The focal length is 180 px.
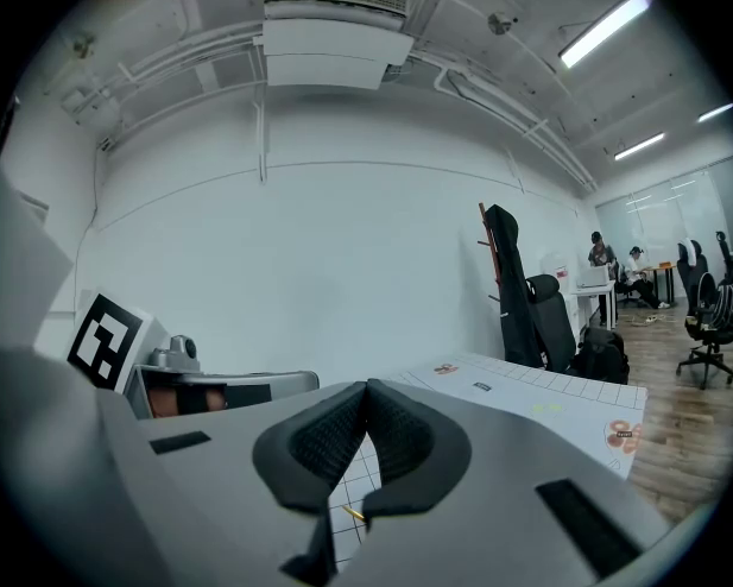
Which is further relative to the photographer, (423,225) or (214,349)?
(423,225)

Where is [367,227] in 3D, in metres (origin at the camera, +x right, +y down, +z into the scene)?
(0.006, -0.395, 1.036)

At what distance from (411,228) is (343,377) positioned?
98.9 centimetres

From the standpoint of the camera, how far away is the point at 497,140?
157.0 cm

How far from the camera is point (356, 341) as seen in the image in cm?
96.4

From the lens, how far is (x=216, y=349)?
2.569 ft

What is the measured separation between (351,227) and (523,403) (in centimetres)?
114.8

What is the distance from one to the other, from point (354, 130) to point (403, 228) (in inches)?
35.44

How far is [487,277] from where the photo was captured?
1232 mm

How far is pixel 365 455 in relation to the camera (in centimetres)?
42.8

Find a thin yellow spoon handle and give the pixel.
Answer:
(352, 511)

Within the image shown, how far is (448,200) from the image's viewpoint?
1.213 m

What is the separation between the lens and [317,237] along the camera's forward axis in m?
0.964

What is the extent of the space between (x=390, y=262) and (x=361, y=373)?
0.663m

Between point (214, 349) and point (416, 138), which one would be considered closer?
point (214, 349)

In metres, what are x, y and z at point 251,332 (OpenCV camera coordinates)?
(-0.601, 0.203, 0.840)

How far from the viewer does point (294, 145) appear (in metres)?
0.971
